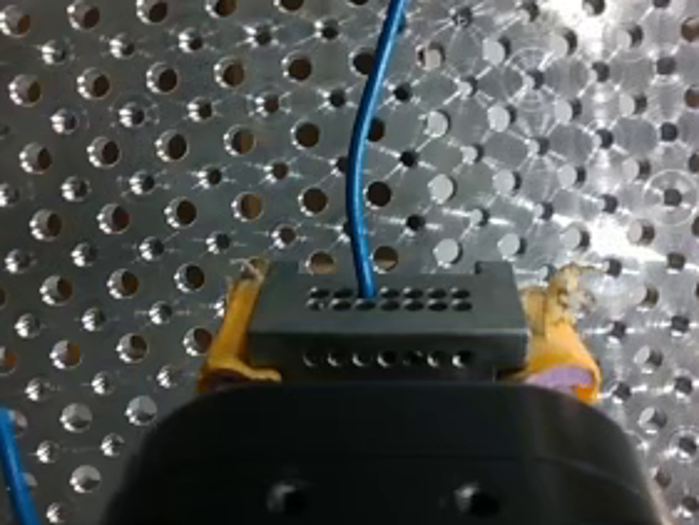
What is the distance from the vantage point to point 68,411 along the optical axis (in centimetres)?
23.7

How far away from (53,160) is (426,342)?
161 millimetres

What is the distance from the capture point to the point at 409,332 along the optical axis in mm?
109

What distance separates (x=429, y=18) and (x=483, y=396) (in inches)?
6.51

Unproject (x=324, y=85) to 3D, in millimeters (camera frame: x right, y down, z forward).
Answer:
(-7, -53, 226)

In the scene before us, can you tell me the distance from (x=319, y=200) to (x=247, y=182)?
22 mm

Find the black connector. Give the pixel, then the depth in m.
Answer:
(381,317), 0.113 m

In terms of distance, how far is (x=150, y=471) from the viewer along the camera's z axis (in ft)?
0.26

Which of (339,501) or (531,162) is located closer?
(339,501)

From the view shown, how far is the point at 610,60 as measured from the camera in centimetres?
22.5

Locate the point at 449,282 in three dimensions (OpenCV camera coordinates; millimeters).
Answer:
(16, 3, 121)

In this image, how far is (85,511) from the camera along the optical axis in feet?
0.79

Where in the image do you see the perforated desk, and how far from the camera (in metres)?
(48,143), 0.228 metres

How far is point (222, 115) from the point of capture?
0.23 m

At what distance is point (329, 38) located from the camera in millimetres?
226

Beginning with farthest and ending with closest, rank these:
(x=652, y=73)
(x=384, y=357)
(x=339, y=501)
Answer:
1. (x=652, y=73)
2. (x=384, y=357)
3. (x=339, y=501)

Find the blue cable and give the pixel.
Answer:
[356, 153]

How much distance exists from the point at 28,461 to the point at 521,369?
184 mm

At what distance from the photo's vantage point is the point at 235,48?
0.23 meters

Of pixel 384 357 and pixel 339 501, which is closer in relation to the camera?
pixel 339 501
